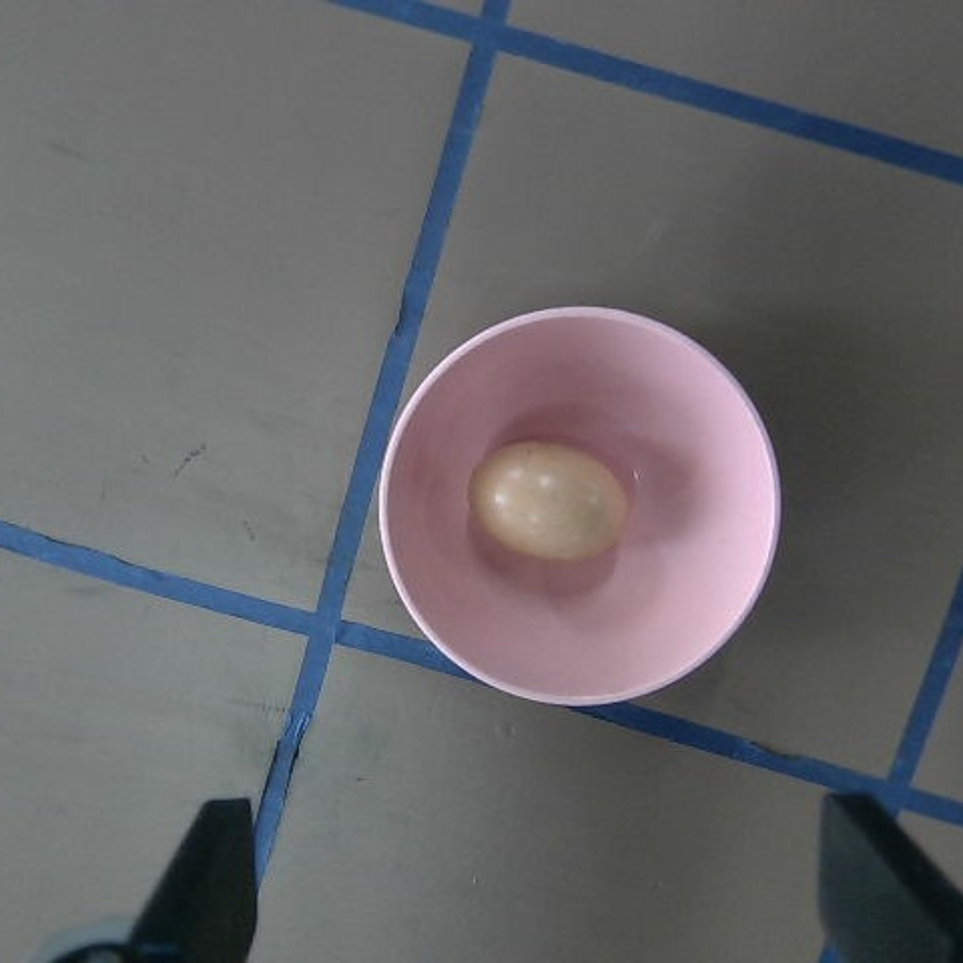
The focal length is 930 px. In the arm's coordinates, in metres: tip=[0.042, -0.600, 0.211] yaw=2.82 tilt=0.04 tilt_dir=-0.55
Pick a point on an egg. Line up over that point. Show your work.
Egg: pixel (544, 496)
Spot straight below the gripper: (508, 581)
Gap right in the image ≈ 0.013 m
Gap up in the image ≈ 0.037 m
Image right, in the arm's axes = (cos(yaw), sin(yaw)) = (cos(2.82), sin(2.82)) = (-0.949, 0.316)
Image up, in the arm's axes = (-sin(yaw), cos(yaw)) = (-0.316, -0.949)
Move = gap right × image right + gap up × image up = 0.013 × (-0.949, 0.316) + 0.037 × (-0.316, -0.949) = (-0.024, -0.031) m
Target = tip + move = (0.042, -0.600) + (-0.024, -0.031) = (0.018, -0.631) m
Length of the move = √((-0.024)² + (-0.031)²) = 0.039 m
Already lined up (within 0.02 m)? 0.039 ≥ 0.02, so no
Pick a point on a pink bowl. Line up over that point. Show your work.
Pink bowl: pixel (606, 382)
Spot straight below the gripper: (508, 581)
Gap right in the image ≈ 0.035 m
Gap up in the image ≈ 0.077 m
Image right, in the arm's axes = (cos(yaw), sin(yaw)) = (cos(2.82), sin(2.82)) = (-0.949, 0.316)
Image up, in the arm's axes = (-sin(yaw), cos(yaw)) = (-0.316, -0.949)
Move = gap right × image right + gap up × image up = 0.035 × (-0.949, 0.316) + 0.077 × (-0.316, -0.949) = (-0.058, -0.062) m
Target = tip + move = (0.042, -0.600) + (-0.058, -0.062) = (-0.016, -0.662) m
Length of the move = √((-0.058)² + (-0.062)²) = 0.085 m
Already lined up (within 0.02 m)? 0.085 ≥ 0.02, so no
